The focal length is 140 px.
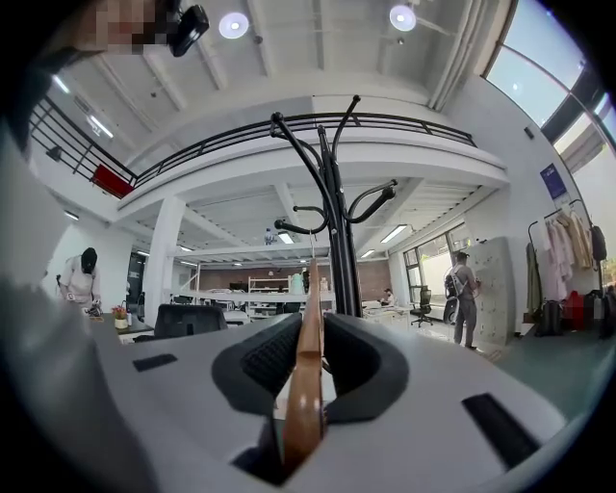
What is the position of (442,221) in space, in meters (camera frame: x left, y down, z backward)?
(-3.482, -0.569, -3.003)

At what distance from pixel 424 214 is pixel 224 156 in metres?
4.128

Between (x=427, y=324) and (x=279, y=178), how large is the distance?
202.46 inches

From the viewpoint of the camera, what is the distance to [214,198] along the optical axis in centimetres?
213.5

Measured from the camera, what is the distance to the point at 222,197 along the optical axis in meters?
2.149

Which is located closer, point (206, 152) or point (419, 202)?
point (206, 152)

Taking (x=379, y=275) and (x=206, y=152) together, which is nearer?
(x=206, y=152)

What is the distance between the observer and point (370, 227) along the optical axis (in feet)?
11.015

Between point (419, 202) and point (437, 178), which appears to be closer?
point (437, 178)

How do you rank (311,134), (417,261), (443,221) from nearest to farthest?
(311,134), (443,221), (417,261)

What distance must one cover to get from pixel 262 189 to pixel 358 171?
54.97 inches

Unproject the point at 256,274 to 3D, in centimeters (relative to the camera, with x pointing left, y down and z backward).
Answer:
(187.4, 110.9, -490.7)

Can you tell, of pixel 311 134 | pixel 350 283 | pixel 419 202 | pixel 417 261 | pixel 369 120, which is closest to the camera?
pixel 350 283

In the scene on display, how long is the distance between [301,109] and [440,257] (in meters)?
5.140

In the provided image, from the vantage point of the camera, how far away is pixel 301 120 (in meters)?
1.900

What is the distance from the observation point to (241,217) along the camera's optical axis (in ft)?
9.354

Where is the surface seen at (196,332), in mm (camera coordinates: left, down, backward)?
(447, 354, -436)

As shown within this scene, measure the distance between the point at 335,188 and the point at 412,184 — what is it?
7.487 feet

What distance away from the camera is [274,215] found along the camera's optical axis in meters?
2.878

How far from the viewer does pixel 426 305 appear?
131.45 inches

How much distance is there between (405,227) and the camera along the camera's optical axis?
2.847 meters

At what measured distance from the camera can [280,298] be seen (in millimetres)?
1119

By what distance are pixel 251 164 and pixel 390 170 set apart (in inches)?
61.59
